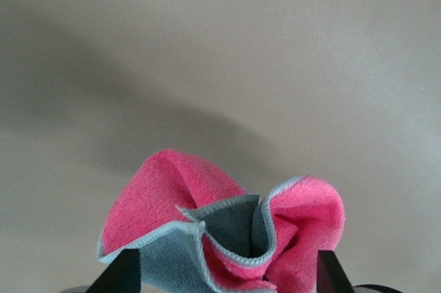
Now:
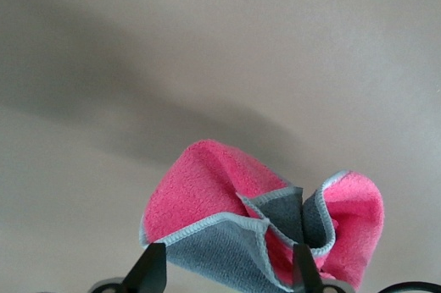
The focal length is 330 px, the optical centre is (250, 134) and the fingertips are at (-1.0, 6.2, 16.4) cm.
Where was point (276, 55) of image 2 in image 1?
[259, 55]
